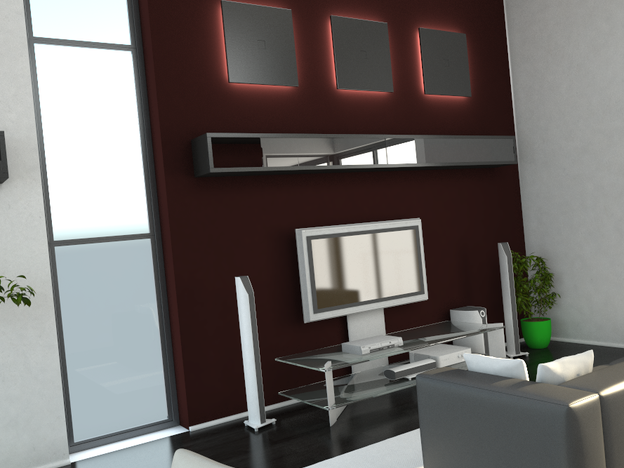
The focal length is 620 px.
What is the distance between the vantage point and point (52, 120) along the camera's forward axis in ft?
15.1

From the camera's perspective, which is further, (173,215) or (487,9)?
(487,9)

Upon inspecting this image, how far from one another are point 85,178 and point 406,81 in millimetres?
3287

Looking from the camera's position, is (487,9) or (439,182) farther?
(487,9)

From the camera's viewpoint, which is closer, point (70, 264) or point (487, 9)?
point (70, 264)

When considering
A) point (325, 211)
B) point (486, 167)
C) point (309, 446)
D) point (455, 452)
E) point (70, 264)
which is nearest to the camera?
point (455, 452)

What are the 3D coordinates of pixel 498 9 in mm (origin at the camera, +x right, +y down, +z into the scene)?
(2112, -2550, 7127)

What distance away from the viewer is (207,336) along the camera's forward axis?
16.3 feet

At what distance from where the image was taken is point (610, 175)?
6.29m

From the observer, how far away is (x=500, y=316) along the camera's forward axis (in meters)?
6.91

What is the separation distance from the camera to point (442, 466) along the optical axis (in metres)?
3.12

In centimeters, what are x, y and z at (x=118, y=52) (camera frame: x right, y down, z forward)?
(-152, -143, 490)

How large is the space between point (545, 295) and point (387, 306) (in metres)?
2.02

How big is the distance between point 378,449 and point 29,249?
2.72 metres

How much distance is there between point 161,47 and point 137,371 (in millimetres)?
2545

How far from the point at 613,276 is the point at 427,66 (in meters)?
2.85

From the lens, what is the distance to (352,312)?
5.53 m

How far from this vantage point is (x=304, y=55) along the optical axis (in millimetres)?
5626

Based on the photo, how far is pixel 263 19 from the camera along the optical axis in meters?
5.34

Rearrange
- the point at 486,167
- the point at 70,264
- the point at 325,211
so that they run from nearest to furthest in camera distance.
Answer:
the point at 70,264 < the point at 325,211 < the point at 486,167

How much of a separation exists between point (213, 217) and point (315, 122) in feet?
4.44

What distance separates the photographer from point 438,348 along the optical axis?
5923 millimetres

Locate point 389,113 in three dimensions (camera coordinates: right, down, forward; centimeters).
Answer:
(76, -119, 615)
